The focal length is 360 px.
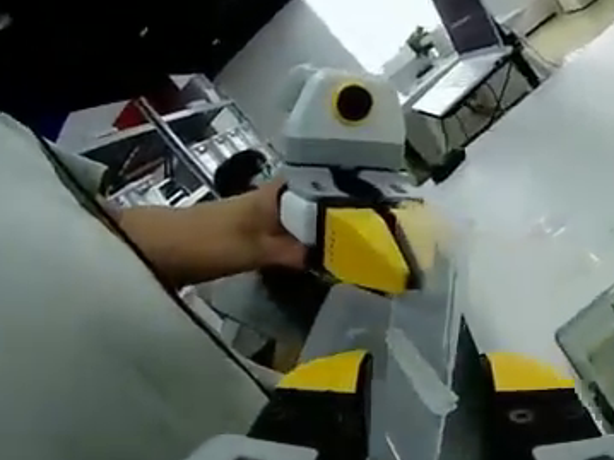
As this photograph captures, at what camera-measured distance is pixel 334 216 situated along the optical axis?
0.167 m

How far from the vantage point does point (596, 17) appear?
2.351m

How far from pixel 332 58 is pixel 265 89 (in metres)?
0.895

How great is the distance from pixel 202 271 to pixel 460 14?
0.927 meters

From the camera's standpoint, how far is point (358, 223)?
15.7 centimetres

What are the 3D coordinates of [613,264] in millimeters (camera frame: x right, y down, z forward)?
(290, 42, 256)

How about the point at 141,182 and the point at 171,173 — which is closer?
the point at 141,182

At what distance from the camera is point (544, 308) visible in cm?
30.4

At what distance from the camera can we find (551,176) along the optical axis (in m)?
0.432

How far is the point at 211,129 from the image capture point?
286.0cm

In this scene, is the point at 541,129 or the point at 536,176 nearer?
the point at 536,176

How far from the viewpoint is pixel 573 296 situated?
0.280 m

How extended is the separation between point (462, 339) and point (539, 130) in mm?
438

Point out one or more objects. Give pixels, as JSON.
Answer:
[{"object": "divider", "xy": [409, 359]}]

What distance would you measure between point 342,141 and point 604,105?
0.519 meters

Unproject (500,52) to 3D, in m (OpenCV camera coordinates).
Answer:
(0.458, -0.445, 0.720)

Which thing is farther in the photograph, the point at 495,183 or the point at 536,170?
the point at 495,183

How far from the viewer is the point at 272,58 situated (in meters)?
4.013
